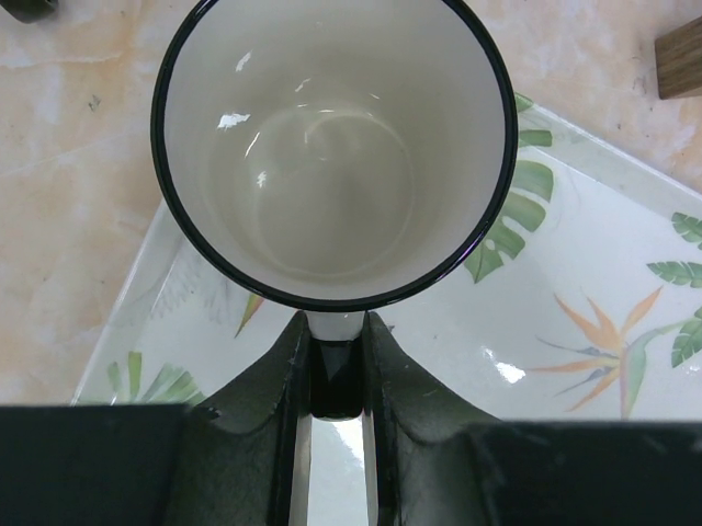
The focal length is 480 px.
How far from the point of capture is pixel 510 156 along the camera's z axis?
0.114 m

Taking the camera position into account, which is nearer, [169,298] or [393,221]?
[393,221]

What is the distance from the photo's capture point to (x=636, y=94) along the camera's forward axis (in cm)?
23.7

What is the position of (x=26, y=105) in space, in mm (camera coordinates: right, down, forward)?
(-139, -67, 197)

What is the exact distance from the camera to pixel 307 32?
128mm

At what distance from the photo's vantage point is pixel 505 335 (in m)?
0.227

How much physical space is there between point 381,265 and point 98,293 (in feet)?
0.459

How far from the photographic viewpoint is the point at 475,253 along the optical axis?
223mm

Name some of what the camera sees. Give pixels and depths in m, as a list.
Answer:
- white black-rimmed mug [331, 164]: 0.142 m
- leaf-print tray [633, 274]: 0.236 m

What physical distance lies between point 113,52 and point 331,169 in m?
0.130

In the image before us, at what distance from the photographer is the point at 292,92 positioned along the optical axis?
0.455 ft

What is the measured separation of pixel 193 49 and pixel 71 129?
12.2cm

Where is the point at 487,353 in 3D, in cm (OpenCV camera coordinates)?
(6.4, 4.3, 22.6)

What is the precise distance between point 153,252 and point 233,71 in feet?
0.324

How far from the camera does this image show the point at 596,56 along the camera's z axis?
0.763ft

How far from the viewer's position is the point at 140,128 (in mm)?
204

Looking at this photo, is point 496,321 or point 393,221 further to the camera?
point 496,321

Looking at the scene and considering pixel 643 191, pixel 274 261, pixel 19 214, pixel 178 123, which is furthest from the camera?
pixel 643 191
